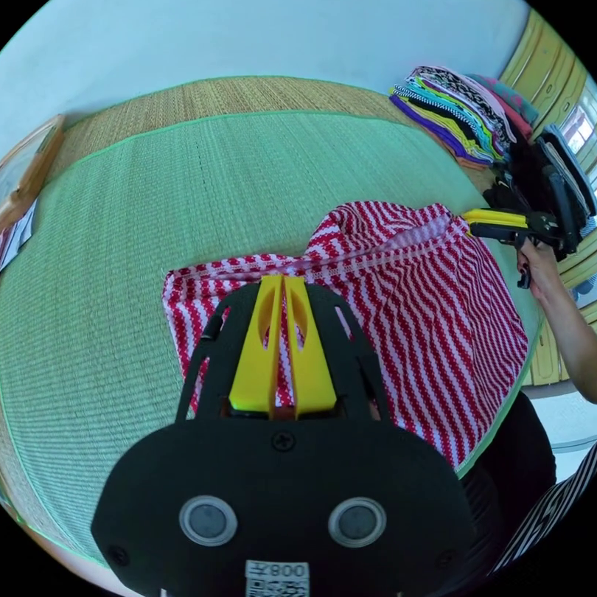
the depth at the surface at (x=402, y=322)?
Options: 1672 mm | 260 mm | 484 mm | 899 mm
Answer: 260 mm
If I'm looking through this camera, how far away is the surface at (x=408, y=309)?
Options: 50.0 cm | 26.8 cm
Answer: 26.8 cm
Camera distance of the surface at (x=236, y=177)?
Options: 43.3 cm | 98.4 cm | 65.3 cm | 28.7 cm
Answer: 28.7 cm
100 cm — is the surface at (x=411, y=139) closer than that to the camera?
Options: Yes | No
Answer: Yes
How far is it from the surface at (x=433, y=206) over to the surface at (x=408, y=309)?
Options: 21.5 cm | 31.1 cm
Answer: 21.5 cm
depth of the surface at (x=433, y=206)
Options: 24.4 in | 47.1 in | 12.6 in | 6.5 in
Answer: 12.6 in
